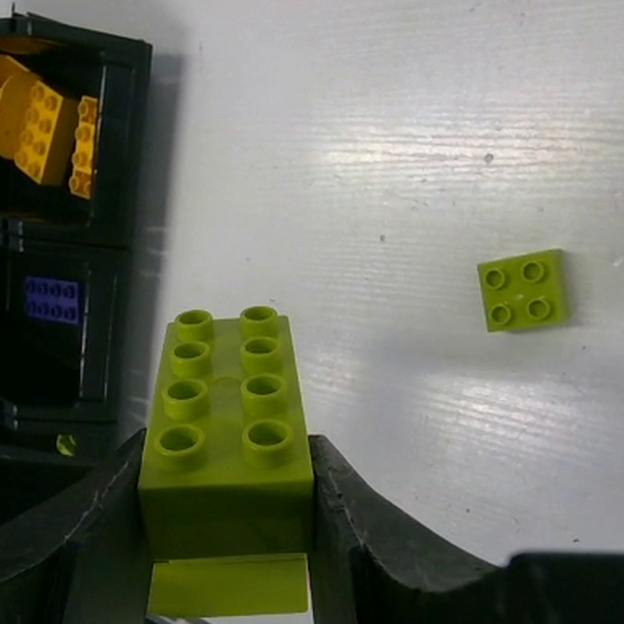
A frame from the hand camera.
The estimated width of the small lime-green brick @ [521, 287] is 1.3 inches.
